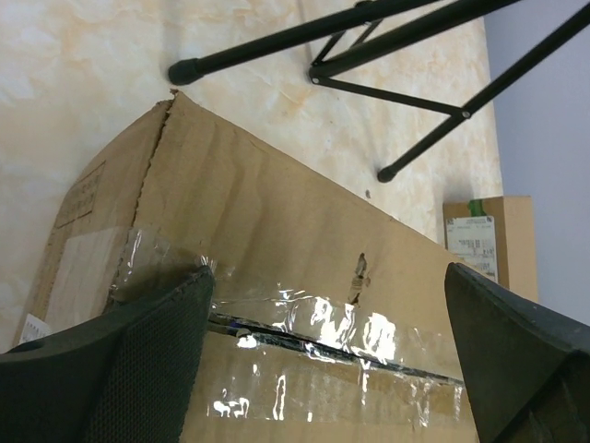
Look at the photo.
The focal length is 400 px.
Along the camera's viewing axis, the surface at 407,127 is 55.5 cm out.
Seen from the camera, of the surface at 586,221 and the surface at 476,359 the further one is the surface at 586,221.
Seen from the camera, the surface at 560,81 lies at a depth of 70.5 cm.
